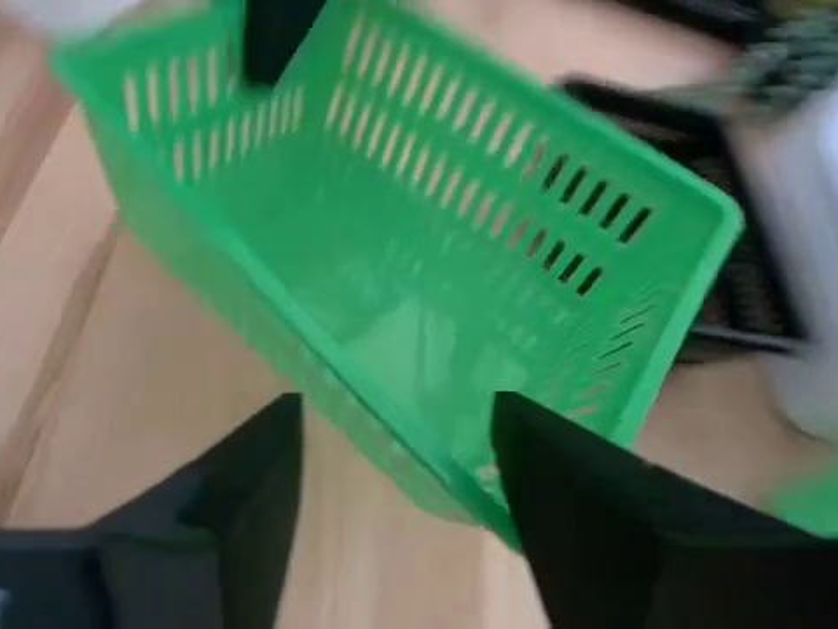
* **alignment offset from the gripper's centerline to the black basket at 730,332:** 16.3 cm to the right, 3.9 cm down.
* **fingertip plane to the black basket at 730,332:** 13.8 cm.
